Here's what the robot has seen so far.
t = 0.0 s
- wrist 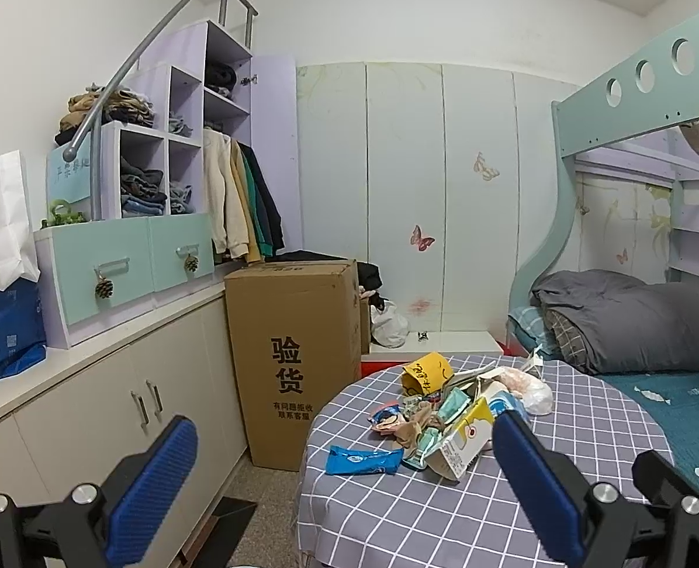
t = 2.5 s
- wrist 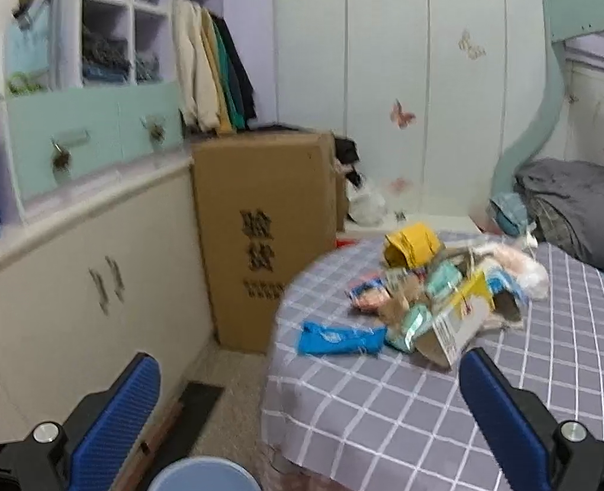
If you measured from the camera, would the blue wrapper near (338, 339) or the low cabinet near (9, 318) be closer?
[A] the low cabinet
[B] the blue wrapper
[B]
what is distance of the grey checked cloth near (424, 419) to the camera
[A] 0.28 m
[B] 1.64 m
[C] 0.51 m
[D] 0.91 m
[A]
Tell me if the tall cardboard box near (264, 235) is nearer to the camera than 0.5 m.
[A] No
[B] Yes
[A]
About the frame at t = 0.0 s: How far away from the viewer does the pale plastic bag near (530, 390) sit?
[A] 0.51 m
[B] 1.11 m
[A]
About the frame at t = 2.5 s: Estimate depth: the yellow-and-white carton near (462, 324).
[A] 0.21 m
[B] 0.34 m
[B]
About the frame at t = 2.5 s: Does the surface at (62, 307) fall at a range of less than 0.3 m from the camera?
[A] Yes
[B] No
[B]
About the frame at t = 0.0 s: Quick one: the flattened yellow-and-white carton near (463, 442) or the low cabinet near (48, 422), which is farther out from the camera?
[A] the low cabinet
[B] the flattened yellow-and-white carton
[A]
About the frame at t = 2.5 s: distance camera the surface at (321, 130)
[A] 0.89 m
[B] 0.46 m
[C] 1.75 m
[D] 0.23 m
[C]
